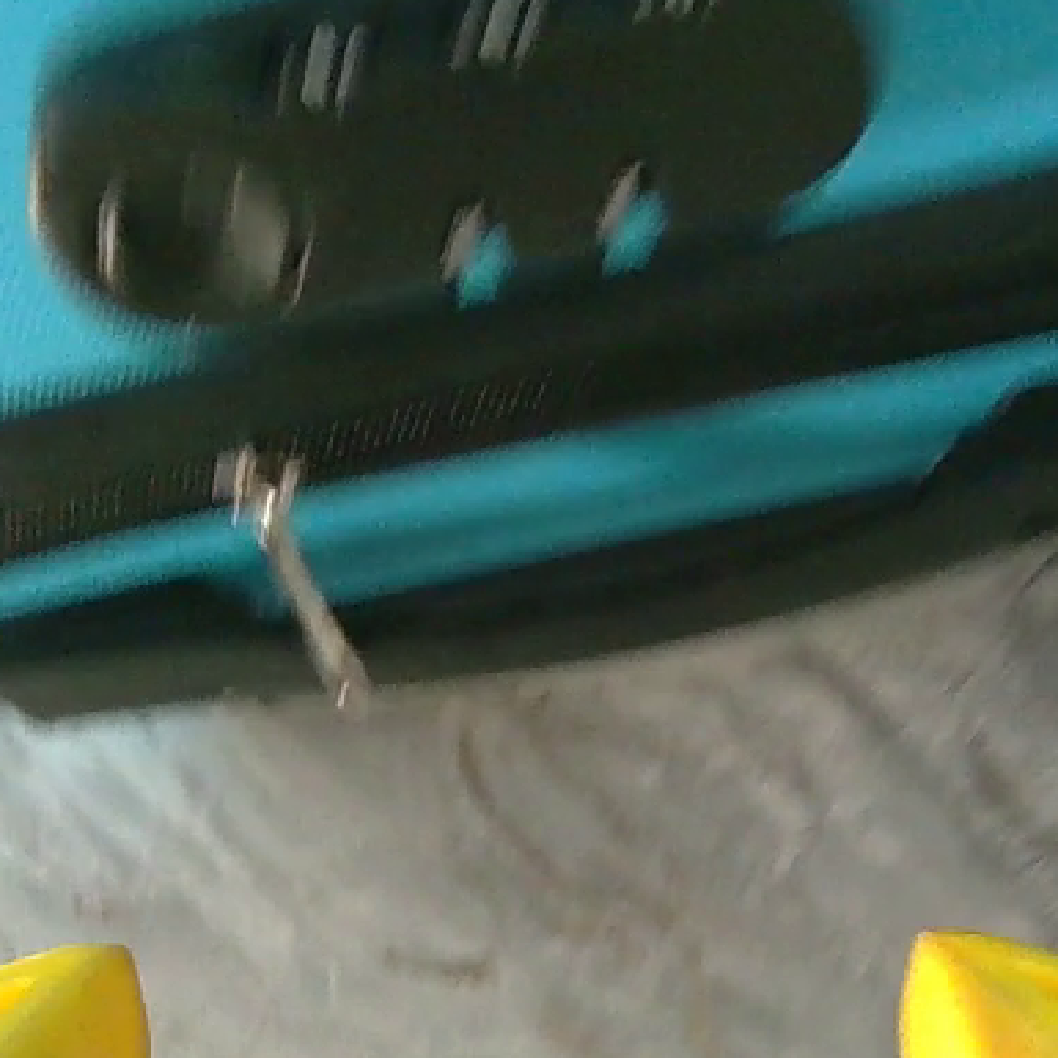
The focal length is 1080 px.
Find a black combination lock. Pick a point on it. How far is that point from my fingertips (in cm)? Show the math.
Where the fingertips would meet: pixel (524, 993), depth ≈ 9.3 cm
Black combination lock: pixel (454, 105), depth ≈ 9.9 cm
Ahead = object depth − fingertip depth = 9.9 − 9.3 = 0.6 cm
Right of the fingertips ≈ -0.6 cm
Down from the fingertips ≈ -8.0 cm
Distance = √(ahead² + right² + down²) = √(0.6² + (-0.6)² + (-8.0)²) = 8.0 cm
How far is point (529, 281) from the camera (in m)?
0.13
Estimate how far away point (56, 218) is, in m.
0.11
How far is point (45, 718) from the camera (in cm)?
19.1
